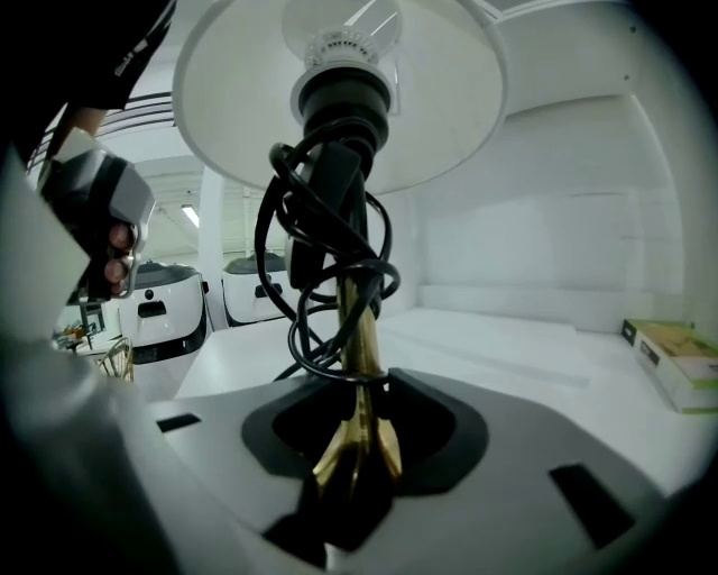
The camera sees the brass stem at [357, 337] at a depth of 3.6 inches.
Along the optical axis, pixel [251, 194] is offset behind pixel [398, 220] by 80.8 inches.
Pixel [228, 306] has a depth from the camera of 33.7 inches.
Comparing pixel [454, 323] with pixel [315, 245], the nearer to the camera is pixel [315, 245].
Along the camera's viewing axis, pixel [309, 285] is 3.8 inches out.
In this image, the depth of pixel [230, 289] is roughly 33.3 inches.
